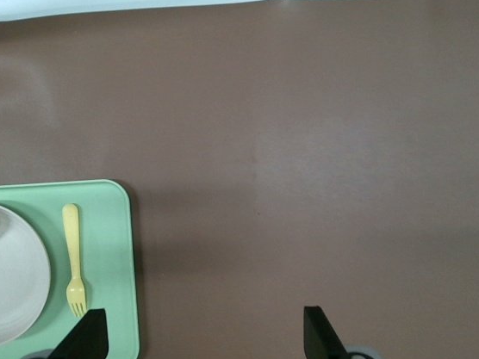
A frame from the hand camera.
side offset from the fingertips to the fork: Left: 196 mm
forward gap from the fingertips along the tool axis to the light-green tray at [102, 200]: 298 mm
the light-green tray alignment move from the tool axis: Left: 159 mm / up: 13 mm
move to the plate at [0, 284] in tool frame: Left: 306 mm / down: 106 mm / forward: 292 mm
